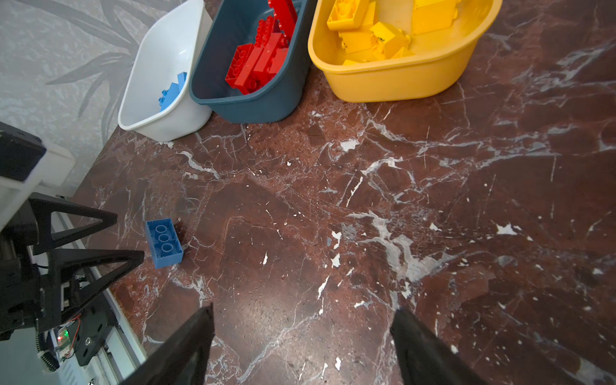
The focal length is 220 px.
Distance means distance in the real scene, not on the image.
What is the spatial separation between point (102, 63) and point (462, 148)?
733 mm

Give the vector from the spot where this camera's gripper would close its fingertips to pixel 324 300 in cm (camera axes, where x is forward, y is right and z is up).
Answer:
(11.8, 2.5, -4.7)

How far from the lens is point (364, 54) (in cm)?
27.3

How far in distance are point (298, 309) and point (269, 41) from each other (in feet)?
1.10

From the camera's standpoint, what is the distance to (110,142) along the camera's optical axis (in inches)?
19.58

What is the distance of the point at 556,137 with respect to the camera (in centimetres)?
18.0

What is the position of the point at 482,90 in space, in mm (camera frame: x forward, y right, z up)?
(214, 180, 96)

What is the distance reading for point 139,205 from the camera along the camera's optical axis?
1.246 feet

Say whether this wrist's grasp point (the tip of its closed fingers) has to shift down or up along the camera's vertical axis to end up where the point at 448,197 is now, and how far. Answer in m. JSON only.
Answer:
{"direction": "up", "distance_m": 0.047}

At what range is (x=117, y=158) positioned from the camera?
1.519 feet

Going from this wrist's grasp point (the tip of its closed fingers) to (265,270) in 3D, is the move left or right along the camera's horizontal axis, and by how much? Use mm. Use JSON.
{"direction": "left", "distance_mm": 38}

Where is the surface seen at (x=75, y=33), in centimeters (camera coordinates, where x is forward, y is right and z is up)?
(46.2, -47.9, 32.2)

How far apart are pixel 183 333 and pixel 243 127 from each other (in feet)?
0.98

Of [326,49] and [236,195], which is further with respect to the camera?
[236,195]

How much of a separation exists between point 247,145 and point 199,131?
0.12 meters

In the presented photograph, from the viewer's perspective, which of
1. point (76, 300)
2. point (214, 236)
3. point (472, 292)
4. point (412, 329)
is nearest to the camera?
point (412, 329)

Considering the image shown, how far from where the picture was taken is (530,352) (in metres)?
0.15

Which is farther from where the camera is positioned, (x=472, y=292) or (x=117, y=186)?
(x=117, y=186)

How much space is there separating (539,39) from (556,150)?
0.360 feet

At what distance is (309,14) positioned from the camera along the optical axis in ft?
0.88

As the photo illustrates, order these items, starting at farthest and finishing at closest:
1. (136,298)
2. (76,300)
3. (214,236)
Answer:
1. (136,298)
2. (214,236)
3. (76,300)

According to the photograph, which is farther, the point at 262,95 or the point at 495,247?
the point at 262,95

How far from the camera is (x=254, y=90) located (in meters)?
0.34

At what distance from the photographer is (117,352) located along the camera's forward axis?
29.7 centimetres

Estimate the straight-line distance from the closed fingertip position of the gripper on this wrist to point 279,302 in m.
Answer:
0.15

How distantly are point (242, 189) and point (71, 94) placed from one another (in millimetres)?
518

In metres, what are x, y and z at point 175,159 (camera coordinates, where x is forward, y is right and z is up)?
(0.379, -0.218, 0.056)
